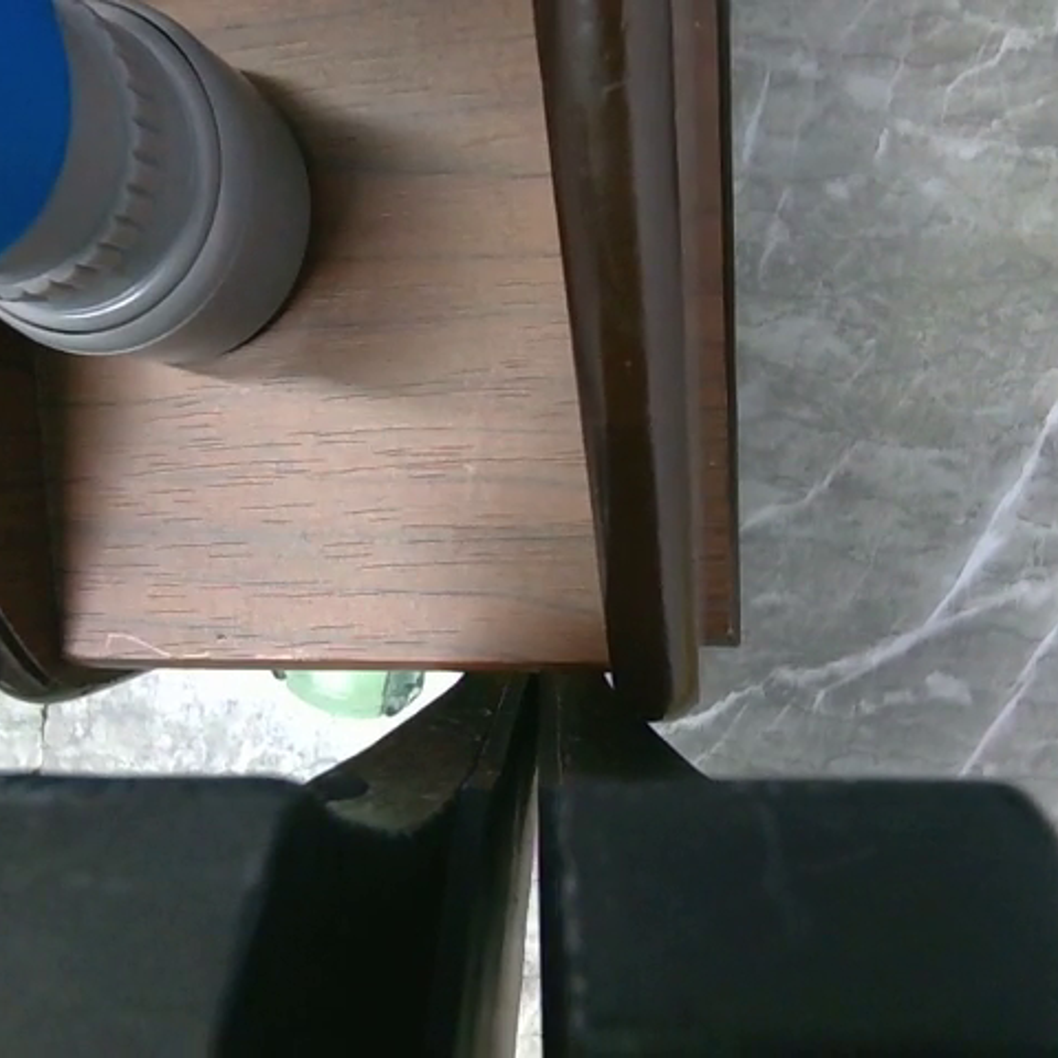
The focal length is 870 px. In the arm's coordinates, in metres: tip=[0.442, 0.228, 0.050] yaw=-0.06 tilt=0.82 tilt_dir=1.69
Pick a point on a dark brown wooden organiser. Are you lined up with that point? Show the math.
Dark brown wooden organiser: pixel (364, 490)
Where the gripper would land if lowered straight down: (580, 602)
Gap right in the picture ≈ -0.008 m
Gap up in the picture ≈ 0.026 m
Picture right, in the arm's axes = (cos(yaw), sin(yaw)) = (cos(-0.06), sin(-0.06)) = (0.998, -0.060)
Picture up, in the arm's axes = (-sin(yaw), cos(yaw)) = (0.060, 0.998)
Move = gap right × picture right + gap up × picture up = -0.008 × (0.998, -0.060) + 0.026 × (0.060, 0.998) = (-0.006, 0.026) m
New position = tip + move = (0.442, 0.228) + (-0.006, 0.026) = (0.436, 0.254) m
Distance to move = √((-0.006)² + 0.026²) = 0.027 m
Lined up (within 0.02 m)? 0.027 ≥ 0.02, so no
